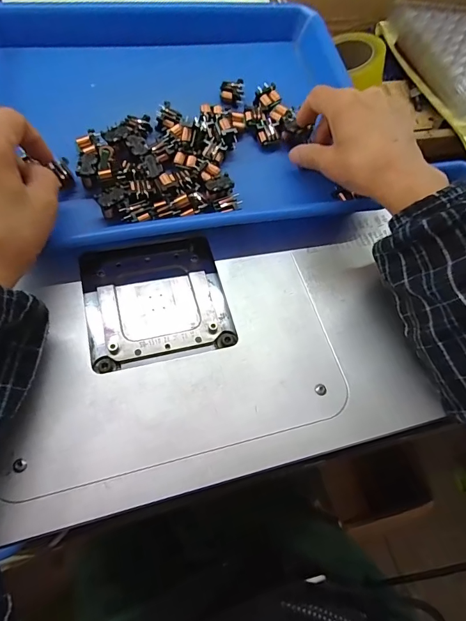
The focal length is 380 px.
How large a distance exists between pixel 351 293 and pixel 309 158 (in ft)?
0.377

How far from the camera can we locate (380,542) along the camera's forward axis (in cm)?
96.1

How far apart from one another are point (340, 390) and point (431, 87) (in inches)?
22.59

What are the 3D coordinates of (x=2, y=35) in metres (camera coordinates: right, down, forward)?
(-0.202, -0.242, 0.329)

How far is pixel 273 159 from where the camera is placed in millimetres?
340

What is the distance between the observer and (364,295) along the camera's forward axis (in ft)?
0.928

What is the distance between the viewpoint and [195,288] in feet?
0.924

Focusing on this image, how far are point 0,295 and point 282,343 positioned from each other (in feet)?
0.557

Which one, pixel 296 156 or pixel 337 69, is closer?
pixel 296 156

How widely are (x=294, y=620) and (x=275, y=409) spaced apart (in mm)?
172

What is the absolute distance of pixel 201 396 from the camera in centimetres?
23.4

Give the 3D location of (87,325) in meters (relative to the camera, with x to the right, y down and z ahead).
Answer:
(-0.099, 0.010, 0.253)

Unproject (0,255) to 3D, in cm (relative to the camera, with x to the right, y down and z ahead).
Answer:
(-12.6, -3.0, 20.2)

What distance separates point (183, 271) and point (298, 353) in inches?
4.20

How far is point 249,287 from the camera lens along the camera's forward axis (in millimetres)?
281

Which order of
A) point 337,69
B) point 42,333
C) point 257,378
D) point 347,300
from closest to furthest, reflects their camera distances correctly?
point 42,333, point 257,378, point 347,300, point 337,69

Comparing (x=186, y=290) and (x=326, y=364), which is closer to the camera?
(x=326, y=364)

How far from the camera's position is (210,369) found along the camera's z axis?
24.3cm

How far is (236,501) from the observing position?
318 millimetres

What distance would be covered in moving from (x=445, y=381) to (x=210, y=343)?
15.5cm

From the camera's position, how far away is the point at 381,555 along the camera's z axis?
0.951 meters

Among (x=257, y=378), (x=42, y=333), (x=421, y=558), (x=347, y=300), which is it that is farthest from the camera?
(x=421, y=558)

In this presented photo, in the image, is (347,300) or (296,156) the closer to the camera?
(347,300)
